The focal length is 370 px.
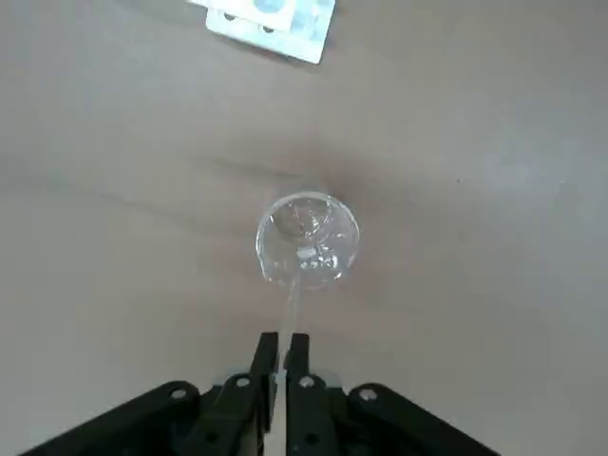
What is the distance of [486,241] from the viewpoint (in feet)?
1.32

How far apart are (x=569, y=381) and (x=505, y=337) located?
4.84 inches

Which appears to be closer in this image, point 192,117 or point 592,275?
point 192,117

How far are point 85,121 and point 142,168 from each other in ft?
0.20

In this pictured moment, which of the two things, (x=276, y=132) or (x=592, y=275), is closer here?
(x=276, y=132)

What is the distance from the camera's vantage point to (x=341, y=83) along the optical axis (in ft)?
1.11

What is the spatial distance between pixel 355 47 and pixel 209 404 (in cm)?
32.1

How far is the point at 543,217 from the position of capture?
15.71 inches

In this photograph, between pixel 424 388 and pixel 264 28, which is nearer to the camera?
pixel 264 28

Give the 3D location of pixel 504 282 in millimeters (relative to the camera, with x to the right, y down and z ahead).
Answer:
(228, 57, 420)

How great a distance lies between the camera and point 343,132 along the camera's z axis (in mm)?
353

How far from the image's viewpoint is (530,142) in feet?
1.22

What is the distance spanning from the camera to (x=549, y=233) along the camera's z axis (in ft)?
1.33

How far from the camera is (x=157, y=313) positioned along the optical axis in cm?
39.3

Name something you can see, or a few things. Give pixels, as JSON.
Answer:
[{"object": "thin clear rod", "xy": [293, 302]}]

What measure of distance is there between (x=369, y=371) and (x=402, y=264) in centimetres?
14.1

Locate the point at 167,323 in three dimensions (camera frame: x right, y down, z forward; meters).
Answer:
(-0.149, 0.098, 0.397)

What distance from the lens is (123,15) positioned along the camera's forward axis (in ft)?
1.01
